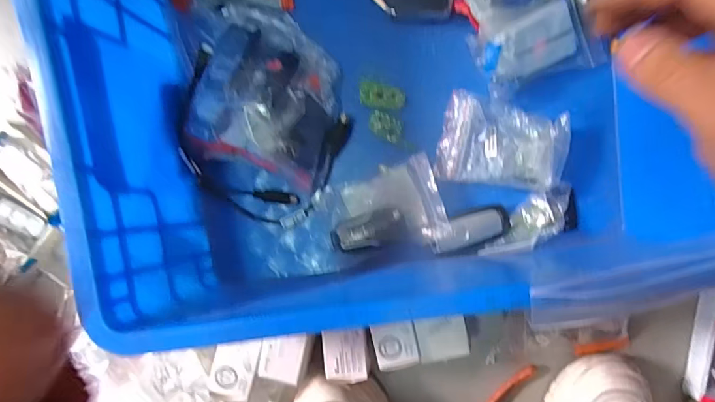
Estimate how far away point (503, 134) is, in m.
0.398
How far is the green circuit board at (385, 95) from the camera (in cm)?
41.1
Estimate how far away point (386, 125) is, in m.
0.410
